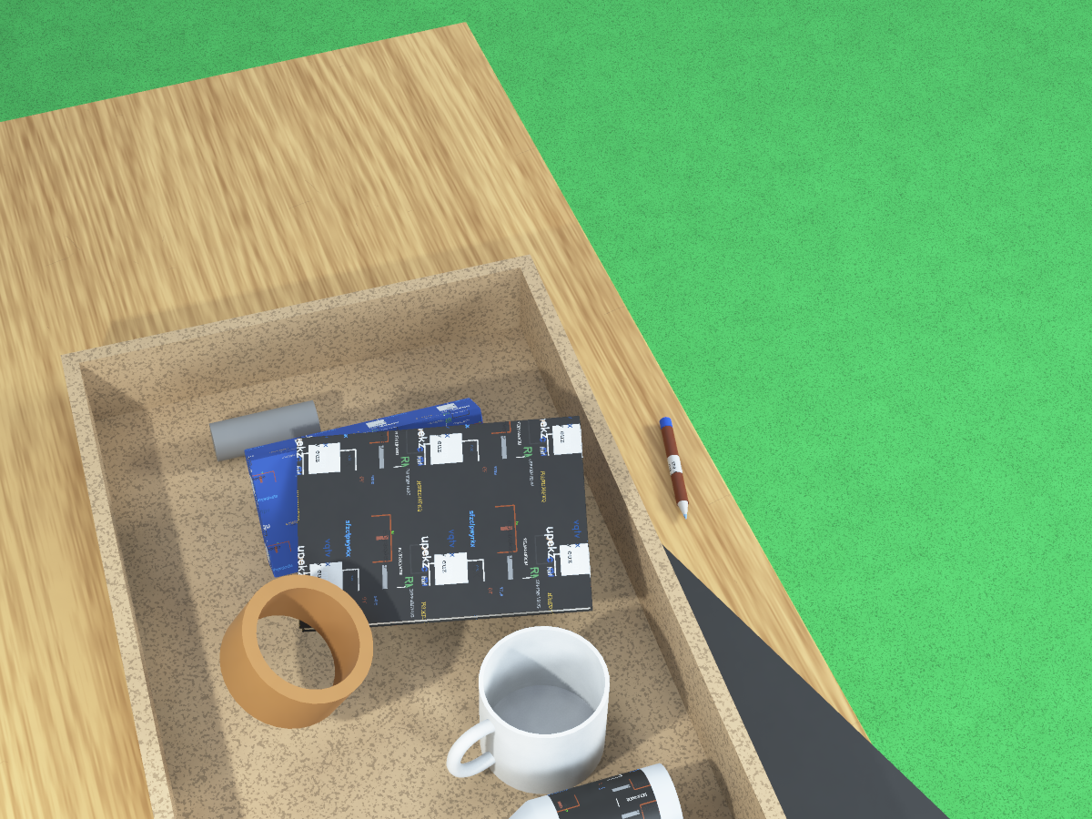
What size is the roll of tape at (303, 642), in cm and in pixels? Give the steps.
True size ≈ 10.7 cm
Edge pixels: (240, 705), (350, 596)
Size in pixels = sqrt((350 - 240)^2 + (705 - 596)^2) = 155 px
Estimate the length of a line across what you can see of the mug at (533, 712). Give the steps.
True size ≈ 11.7 cm
Edge pixels: (517, 789), (553, 627)
Size in pixels = sqrt((553 - 517)^2 + (789 - 627)^2) = 166 px
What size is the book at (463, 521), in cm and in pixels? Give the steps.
True size ≈ 21.5 cm
Edge pixels: (297, 534), (585, 513)
Size in pixels = sqrt((585 - 297)^2 + (534 - 513)^2) = 289 px
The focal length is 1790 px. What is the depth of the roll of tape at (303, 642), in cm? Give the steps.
Distance from the camera = focal length * true size / size in pixels = 1790 * 10.7 / 155 = 123.6 cm
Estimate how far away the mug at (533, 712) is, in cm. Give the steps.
Distance from the camera = focal length * true size / size in pixels = 1790 * 11.7 / 166 = 126.2 cm
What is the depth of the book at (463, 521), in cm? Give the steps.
Distance from the camera = focal length * true size / size in pixels = 1790 * 21.5 / 289 = 133.2 cm
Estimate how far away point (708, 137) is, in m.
3.149
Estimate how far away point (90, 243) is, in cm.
164.4
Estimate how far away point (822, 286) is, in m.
2.913
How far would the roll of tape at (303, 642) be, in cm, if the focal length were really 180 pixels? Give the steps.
Distance from the camera = focal length * true size / size in pixels = 180 * 10.7 / 155 = 12.4 cm
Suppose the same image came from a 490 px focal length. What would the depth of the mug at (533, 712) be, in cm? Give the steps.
Distance from the camera = focal length * true size / size in pixels = 490 * 11.7 / 166 = 34.5 cm
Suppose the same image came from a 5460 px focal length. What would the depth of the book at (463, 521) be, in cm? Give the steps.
Distance from the camera = focal length * true size / size in pixels = 5460 * 21.5 / 289 = 406.2 cm
